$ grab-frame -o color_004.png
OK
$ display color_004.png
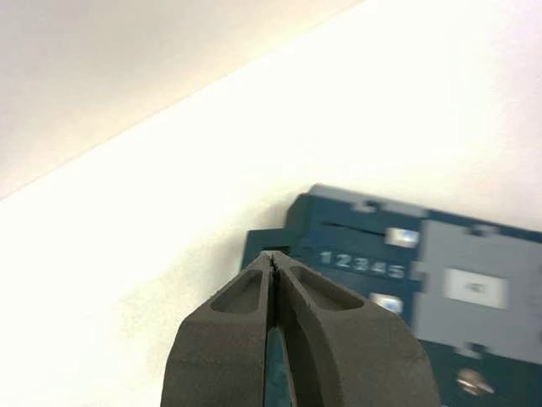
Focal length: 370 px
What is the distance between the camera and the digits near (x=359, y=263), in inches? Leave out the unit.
12.0
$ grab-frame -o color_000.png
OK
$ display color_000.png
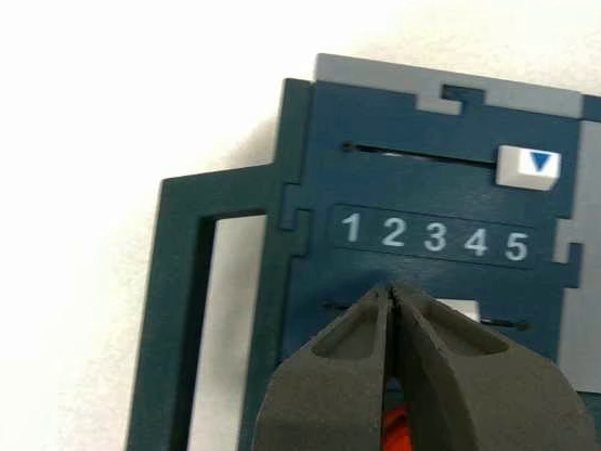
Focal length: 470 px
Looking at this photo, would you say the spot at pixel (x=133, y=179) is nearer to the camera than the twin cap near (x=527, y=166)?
no
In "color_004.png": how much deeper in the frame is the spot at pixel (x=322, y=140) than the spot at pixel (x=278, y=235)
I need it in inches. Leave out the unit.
4.6
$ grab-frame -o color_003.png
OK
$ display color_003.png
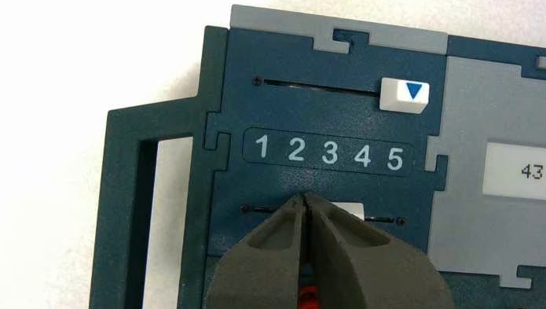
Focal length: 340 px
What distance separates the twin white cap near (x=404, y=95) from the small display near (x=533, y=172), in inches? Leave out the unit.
3.2
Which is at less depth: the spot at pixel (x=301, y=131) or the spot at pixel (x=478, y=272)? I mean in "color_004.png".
spot at pixel (x=478, y=272)
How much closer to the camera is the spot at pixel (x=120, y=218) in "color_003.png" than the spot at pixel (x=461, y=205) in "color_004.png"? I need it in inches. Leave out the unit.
10.8
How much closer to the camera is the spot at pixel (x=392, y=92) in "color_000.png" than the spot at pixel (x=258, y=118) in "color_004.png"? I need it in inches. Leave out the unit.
10.0
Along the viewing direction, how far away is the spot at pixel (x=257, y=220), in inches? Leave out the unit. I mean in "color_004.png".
15.4
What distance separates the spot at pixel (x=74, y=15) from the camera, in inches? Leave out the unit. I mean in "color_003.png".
8.9
